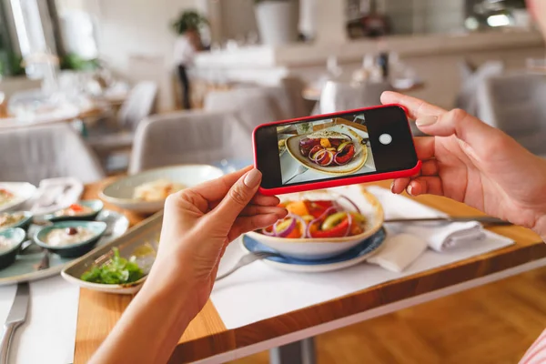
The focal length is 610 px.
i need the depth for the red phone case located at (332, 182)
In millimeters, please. Approx. 507 millimeters.
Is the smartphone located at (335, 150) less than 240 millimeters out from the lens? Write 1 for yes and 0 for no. 0
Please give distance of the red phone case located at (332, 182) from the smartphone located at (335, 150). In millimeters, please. Approx. 35 millimeters.
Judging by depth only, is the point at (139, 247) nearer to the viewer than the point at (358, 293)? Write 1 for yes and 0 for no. 0
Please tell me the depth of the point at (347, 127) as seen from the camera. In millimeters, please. Approx. 537 millimeters.
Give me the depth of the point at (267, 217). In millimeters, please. Approx. 535 millimeters.
